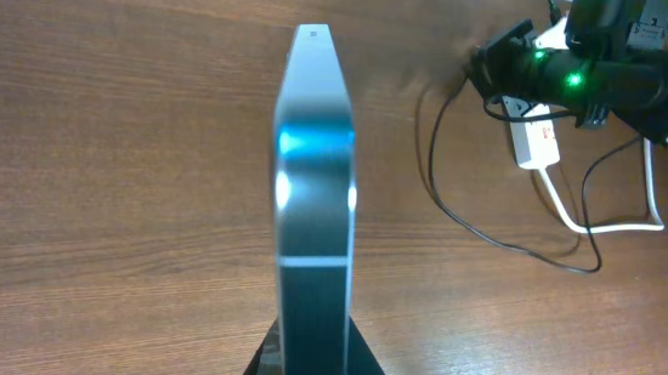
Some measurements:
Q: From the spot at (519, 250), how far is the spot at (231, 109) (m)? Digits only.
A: 0.410
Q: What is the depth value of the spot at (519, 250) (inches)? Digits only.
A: 21.0
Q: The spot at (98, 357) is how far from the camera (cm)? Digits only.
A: 31.7
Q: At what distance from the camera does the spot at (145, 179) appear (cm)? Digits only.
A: 36.4
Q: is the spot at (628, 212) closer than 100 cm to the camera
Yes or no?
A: yes
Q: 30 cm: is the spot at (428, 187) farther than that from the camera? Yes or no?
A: yes
